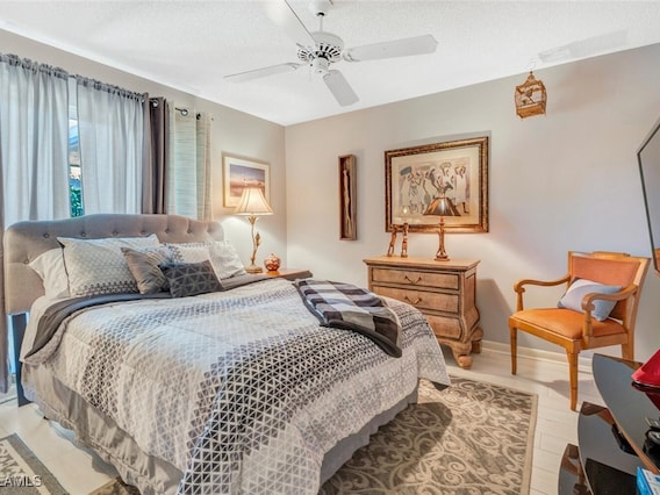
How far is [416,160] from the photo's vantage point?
11.8 feet

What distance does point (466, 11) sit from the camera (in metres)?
2.17

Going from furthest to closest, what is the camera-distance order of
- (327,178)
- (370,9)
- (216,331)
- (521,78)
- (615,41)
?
(327,178) > (521,78) > (615,41) > (370,9) > (216,331)

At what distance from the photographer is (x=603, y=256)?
8.79ft

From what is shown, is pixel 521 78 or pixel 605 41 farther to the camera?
pixel 521 78

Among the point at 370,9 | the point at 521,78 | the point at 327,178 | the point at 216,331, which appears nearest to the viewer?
the point at 216,331

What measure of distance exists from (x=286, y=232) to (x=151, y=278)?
7.96ft

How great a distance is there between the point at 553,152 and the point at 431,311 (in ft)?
5.48

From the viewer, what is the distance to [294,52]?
270 centimetres

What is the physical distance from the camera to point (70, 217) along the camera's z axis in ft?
8.77

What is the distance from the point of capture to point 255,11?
2155 mm

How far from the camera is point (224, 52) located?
106 inches

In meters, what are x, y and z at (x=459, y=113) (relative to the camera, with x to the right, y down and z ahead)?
(1.23, -1.27, 3.37)

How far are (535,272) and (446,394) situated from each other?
1407mm

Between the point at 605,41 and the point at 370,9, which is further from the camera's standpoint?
the point at 605,41

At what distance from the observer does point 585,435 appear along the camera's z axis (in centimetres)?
130

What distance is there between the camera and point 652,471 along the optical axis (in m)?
0.91

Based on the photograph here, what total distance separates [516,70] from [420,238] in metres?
1.69

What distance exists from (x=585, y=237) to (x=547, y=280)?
0.45 metres

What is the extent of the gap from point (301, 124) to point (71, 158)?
2.51 metres

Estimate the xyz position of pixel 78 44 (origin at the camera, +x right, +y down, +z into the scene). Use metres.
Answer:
(-1.82, -1.47, 2.61)

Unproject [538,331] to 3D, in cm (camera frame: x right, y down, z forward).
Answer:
(149, 60, 254)

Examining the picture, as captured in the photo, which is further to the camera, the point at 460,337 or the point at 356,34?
the point at 460,337
